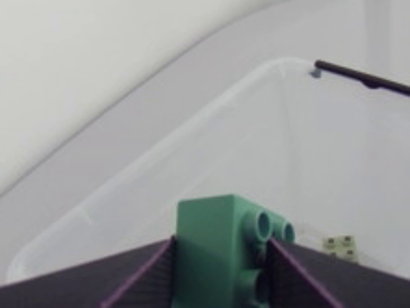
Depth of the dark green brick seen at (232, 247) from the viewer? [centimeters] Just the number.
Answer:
10.0
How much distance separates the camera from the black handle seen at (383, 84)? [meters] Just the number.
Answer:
0.284
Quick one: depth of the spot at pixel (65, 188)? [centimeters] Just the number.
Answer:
55.6
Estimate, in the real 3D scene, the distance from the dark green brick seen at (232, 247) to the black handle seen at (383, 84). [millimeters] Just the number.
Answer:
232
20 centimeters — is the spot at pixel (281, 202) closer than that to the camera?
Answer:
Nope.
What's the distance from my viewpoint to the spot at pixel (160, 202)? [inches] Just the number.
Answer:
11.8
